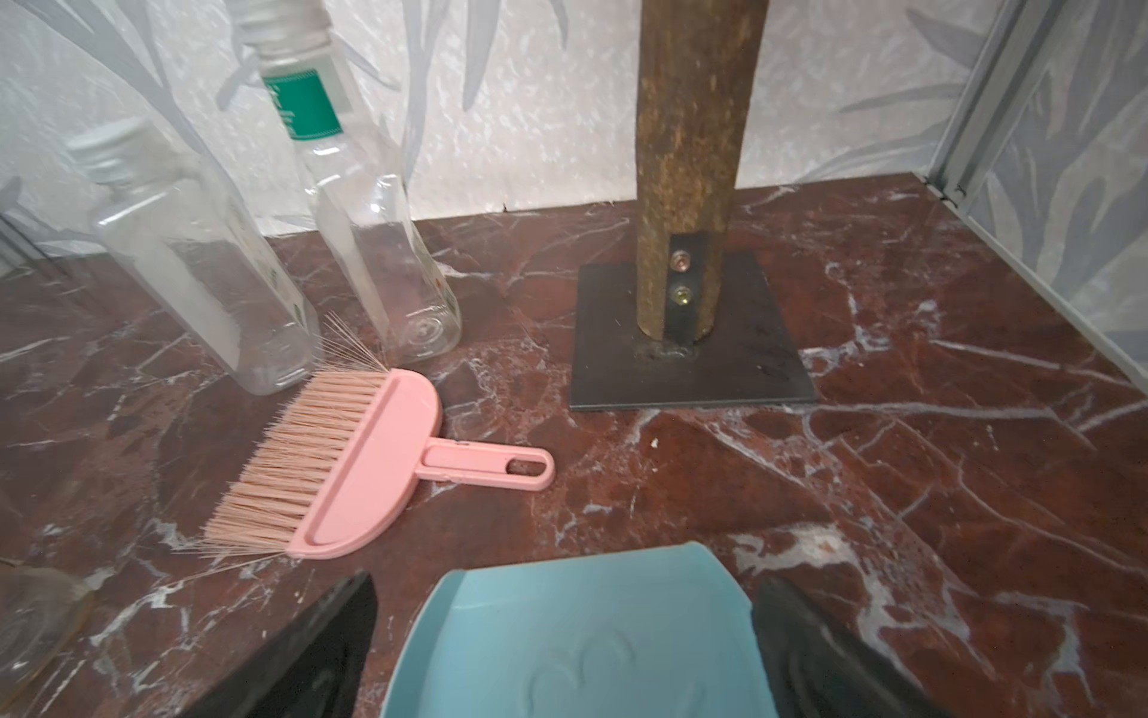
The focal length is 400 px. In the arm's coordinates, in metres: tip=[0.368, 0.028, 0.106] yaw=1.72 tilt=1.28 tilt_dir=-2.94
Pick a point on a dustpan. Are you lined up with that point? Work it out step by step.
Dustpan: pixel (577, 640)
Where the gripper would land, going straight down: (601, 684)
Offset right in the picture ~ -0.010 m
Offset up in the picture ~ 0.015 m
Picture right, in the arm's axes = (cos(yaw), sin(yaw)) = (cos(1.72), sin(1.72)) = (-0.149, 0.989)
Picture up, in the arm's axes = (-sin(yaw), cos(yaw)) = (-0.989, -0.149)
Move = offset right * picture right + offset up * picture up = -0.010 * (-0.149, 0.989) + 0.015 * (-0.989, -0.149) = (-0.013, -0.012) m
Goal = tip + move = (0.368, 0.028) + (-0.013, -0.012) = (0.355, 0.016) m
Length of the move = sqrt((-0.013)**2 + (-0.012)**2) = 0.018 m
Lined up (within 0.02 m)? 0.018 < 0.02, so yes
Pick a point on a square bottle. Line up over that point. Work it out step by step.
Square bottle: pixel (197, 267)
Where the gripper would land, going straight down: (601, 684)
Offset right in the picture ~ -0.225 m
Offset up in the picture ~ 0.177 m
Picture right, in the arm's axes = (cos(yaw), sin(yaw)) = (cos(1.72), sin(1.72)) = (-0.149, 0.989)
Picture up, in the arm's axes = (-sin(yaw), cos(yaw)) = (-0.989, -0.149)
Move = offset right * picture right + offset up * picture up = -0.225 * (-0.149, 0.989) + 0.177 * (-0.989, -0.149) = (-0.142, -0.249) m
Goal = tip + move = (0.368, 0.028) + (-0.142, -0.249) = (0.226, -0.221) m
Length of the move = sqrt((-0.142)**2 + (-0.249)**2) = 0.287 m
Lined up to begin with (within 0.02 m)? 0.287 >= 0.02, so no
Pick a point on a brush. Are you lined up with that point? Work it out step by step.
Brush: pixel (349, 460)
Where the gripper would land, going straight down: (601, 684)
Offset right in the picture ~ -0.147 m
Offset up in the picture ~ 0.105 m
Picture right, in the arm's axes = (cos(yaw), sin(yaw)) = (cos(1.72), sin(1.72)) = (-0.149, 0.989)
Picture up, in the arm's axes = (-sin(yaw), cos(yaw)) = (-0.989, -0.149)
Move = offset right * picture right + offset up * picture up = -0.147 * (-0.149, 0.989) + 0.105 * (-0.989, -0.149) = (-0.082, -0.161) m
Goal = tip + move = (0.368, 0.028) + (-0.082, -0.161) = (0.286, -0.133) m
Length of the move = sqrt((-0.082)**2 + (-0.161)**2) = 0.181 m
Lined up (within 0.02 m)? 0.181 >= 0.02, so no
